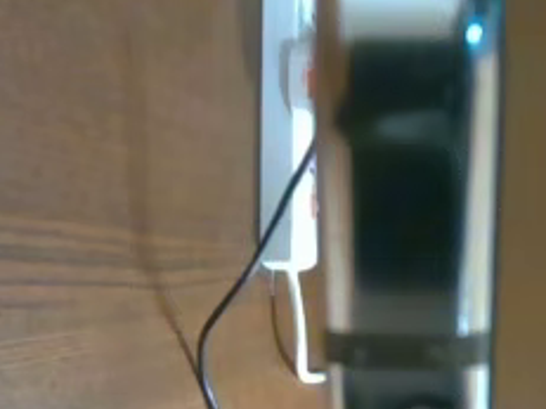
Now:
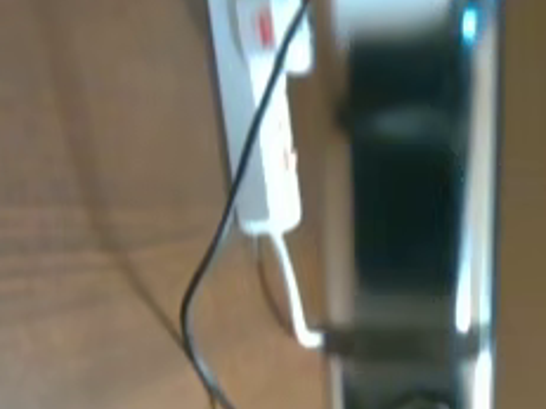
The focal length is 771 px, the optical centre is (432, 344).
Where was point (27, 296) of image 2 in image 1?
[70, 306]
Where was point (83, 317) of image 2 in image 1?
[115, 332]
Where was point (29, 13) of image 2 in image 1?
[112, 45]
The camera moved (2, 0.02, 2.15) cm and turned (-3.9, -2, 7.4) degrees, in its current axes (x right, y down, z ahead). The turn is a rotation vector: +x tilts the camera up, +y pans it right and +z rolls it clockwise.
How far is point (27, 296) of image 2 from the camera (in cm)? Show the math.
Same point in image 1: (70, 306)
Lens distortion: small
Without the rotation = (70, 306) rotated by (3.9, 2, -7.4) degrees = (96, 299)
Disparity in x = 96 - 27 = 69 px
Pixels from centre = 96 - 432 = -336 px
Depth = (focal length · move right - pixels from centre · move ahead) / disparity = (771 · 2 - (-336) · 2.15) / 69 = (1542 - (-722.4)) / 69 = 2264.4 / 69 = 32.8 cm
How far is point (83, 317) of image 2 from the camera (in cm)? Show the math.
Same point in image 1: (115, 332)
Lens distortion: small
Without the rotation = (115, 332) rotated by (3.9, 2, -7.4) degrees = (143, 319)
Disparity in x = 143 - 83 = 60 px
Pixels from centre = 143 - 432 = -289 px
Depth = (focal length · move right - pixels from centre · move ahead) / disparity = (771 · 2 - (-289) · 2.15) / 60 = (1542 - (-621.35)) / 60 = 2163.35 / 60 = 36.1 cm
